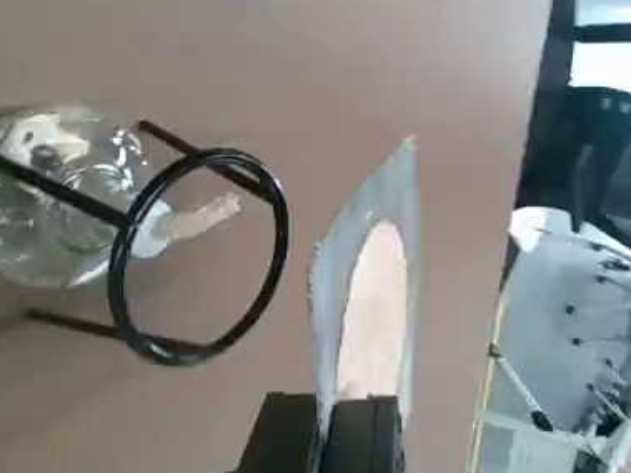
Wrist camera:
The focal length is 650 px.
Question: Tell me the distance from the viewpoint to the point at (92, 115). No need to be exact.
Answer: 30cm

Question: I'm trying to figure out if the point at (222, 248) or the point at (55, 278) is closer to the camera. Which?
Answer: the point at (55, 278)

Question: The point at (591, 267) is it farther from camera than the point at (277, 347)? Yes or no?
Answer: yes

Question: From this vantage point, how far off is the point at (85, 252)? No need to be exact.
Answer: 27cm

